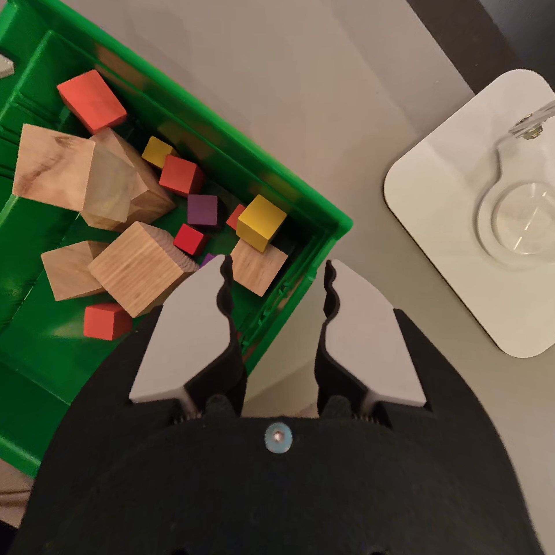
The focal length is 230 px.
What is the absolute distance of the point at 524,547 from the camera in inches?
1.57

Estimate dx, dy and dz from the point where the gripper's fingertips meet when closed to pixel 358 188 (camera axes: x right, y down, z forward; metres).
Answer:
(0.075, -0.073, 0.073)

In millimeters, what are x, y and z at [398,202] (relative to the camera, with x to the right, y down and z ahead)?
(111, -69, 213)

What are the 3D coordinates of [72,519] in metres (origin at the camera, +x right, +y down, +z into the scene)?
(-0.034, 0.040, 0.039)

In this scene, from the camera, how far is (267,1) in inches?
8.06

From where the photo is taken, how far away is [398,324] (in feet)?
0.273

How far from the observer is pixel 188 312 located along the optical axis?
0.087m

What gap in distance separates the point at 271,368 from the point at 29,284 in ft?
0.792

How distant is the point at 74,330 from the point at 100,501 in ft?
0.816

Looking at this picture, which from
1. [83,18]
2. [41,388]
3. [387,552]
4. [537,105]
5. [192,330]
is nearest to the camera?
[387,552]

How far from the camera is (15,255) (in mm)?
193

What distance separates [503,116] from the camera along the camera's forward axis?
0.675 feet

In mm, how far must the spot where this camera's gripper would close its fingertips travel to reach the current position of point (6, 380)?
287

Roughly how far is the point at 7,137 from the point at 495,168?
372 mm

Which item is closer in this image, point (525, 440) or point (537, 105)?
point (537, 105)

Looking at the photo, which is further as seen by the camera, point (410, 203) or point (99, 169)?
point (410, 203)

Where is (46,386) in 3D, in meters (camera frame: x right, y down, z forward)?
(-0.229, 0.108, 0.231)

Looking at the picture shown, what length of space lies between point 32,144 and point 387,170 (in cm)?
25.1

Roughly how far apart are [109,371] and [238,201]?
0.572 feet

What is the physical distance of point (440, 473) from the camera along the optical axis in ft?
0.146

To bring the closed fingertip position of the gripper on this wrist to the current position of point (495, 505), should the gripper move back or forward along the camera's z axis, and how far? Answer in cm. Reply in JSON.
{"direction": "back", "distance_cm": 10.0}

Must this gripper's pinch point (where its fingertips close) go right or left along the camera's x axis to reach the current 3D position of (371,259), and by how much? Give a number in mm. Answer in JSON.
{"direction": "right", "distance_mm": 89}

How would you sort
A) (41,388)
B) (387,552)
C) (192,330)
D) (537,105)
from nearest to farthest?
(387,552), (192,330), (537,105), (41,388)

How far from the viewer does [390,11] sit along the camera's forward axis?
20.4 centimetres

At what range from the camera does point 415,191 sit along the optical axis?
0.697 feet
